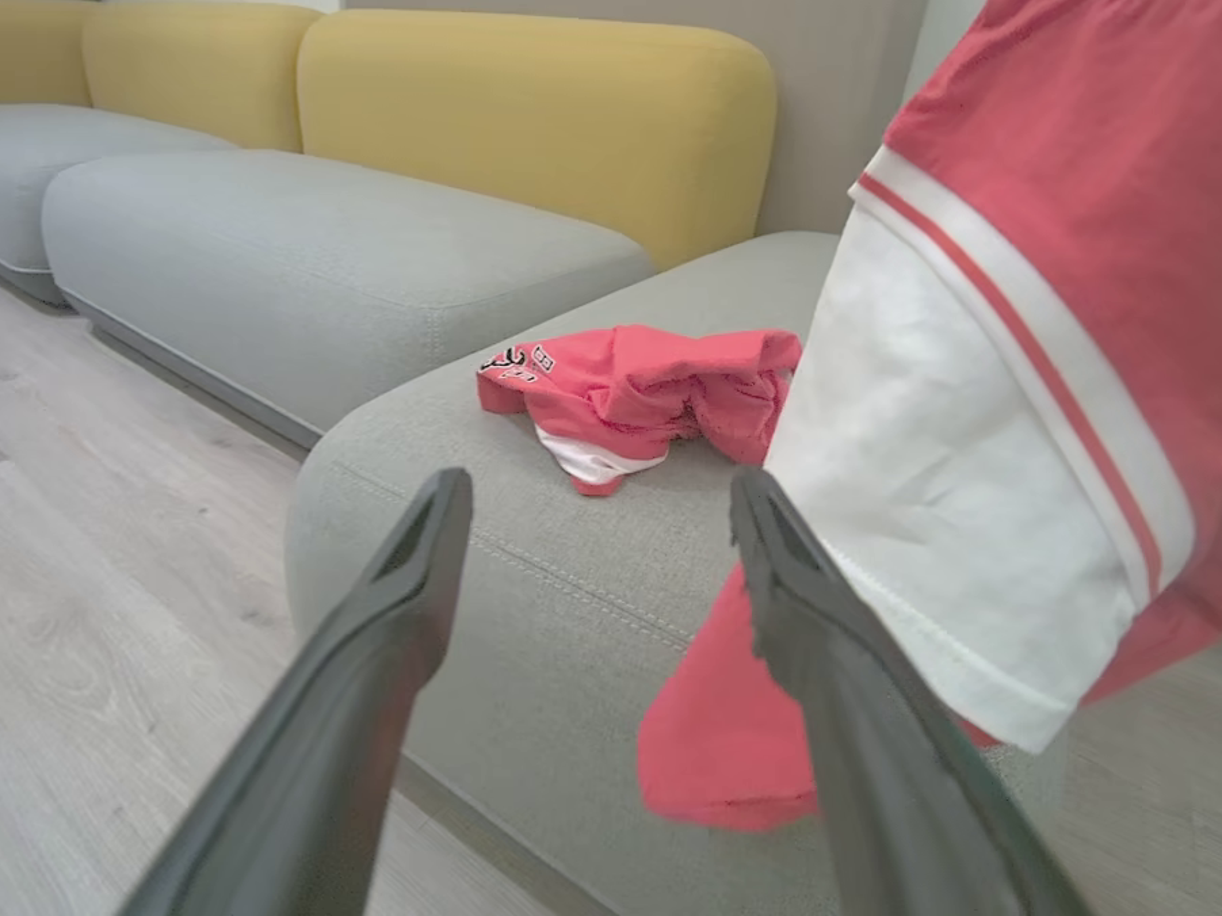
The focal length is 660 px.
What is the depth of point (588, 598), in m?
0.387
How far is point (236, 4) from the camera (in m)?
1.717
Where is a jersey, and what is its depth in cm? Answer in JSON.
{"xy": [634, 394], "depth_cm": 41.5}
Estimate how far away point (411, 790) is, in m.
0.601
